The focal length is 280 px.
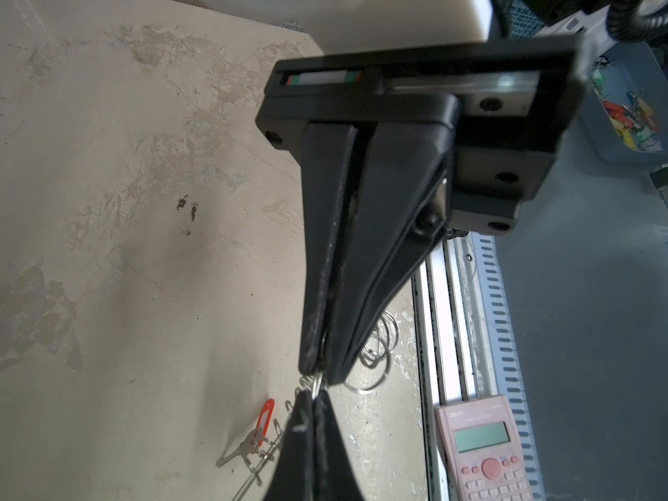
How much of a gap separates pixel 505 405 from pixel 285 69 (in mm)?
392

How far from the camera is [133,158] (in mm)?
337

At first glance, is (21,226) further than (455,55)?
Yes

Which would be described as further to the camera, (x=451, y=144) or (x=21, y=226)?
(x=21, y=226)

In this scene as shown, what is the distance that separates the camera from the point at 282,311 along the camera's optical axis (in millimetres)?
326

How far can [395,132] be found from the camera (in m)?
0.08

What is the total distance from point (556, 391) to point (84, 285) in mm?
570

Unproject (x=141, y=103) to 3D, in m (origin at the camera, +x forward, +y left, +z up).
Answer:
(0.363, 0.266, 0.190)

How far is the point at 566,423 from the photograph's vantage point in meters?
0.37

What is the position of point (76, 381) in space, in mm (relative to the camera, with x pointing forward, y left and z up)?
(256, 249, -119)

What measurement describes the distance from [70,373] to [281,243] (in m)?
0.24

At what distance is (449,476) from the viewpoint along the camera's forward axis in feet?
1.04

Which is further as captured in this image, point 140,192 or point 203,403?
point 140,192

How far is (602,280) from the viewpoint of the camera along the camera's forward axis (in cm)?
45.7

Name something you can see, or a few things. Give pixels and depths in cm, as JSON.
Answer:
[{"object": "worktop", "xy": [99, 260], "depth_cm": 29.2}]

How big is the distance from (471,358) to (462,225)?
0.30m

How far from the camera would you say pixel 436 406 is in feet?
1.11

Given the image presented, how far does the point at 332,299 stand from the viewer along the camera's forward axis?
0.300 ft
